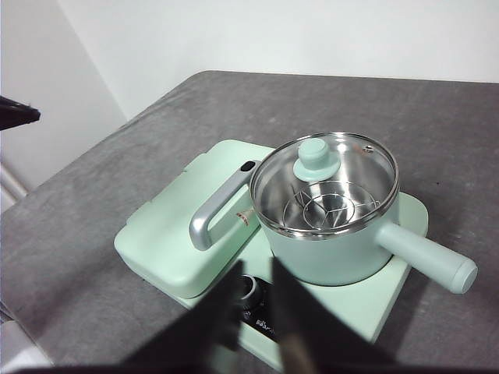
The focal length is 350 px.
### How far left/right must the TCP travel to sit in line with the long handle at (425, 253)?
0.146 metres right

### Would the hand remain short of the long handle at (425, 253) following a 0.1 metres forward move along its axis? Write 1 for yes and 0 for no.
1

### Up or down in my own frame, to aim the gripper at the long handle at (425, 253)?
down

